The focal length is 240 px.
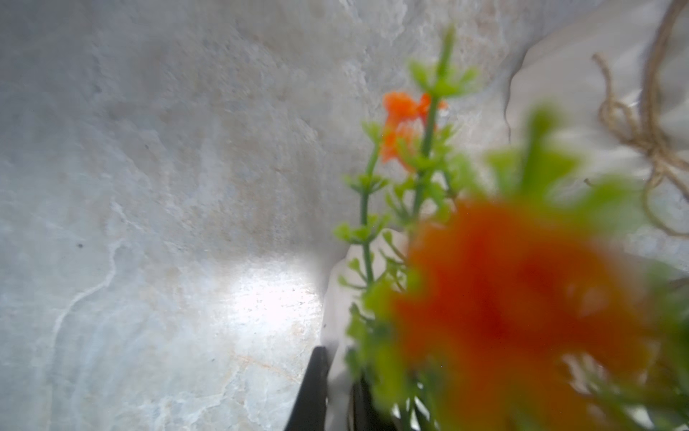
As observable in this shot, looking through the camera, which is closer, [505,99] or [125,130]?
[125,130]

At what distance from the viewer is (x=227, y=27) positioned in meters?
0.125

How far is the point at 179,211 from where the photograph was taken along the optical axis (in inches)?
5.32

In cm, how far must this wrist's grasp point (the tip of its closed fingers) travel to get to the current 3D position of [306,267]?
6.8

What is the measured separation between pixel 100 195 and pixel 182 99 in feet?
0.208

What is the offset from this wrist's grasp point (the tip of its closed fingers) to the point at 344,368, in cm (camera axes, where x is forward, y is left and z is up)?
(-1.4, -0.1, 0.4)

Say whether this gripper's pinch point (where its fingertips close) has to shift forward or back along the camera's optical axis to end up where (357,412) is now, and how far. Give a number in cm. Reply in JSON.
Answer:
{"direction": "back", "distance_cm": 2.8}

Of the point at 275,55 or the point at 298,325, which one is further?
the point at 298,325

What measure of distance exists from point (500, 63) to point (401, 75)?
70 millimetres

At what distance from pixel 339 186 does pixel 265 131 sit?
5.2 cm

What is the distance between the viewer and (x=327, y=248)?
0.156 meters

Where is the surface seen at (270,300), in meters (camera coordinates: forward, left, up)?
(0.155, 0.045, -0.049)

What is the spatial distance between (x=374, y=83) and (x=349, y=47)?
2.3 centimetres

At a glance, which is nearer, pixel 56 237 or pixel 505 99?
pixel 56 237

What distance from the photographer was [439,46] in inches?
5.84

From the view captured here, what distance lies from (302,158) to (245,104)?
0.041 m

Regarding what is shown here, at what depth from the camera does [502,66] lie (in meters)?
0.159

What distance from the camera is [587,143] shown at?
123mm

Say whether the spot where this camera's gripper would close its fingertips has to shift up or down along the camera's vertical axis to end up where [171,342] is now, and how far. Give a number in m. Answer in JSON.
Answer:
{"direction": "down", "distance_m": 0.020}

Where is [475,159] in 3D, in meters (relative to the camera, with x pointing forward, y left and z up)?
(0.167, -0.094, 0.039)

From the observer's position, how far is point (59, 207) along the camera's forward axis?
0.124m

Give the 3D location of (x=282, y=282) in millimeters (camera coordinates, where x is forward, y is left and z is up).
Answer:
(154, 37, -38)

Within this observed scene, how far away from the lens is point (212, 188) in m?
0.136

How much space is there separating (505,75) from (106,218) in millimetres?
254

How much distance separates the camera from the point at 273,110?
13.6cm
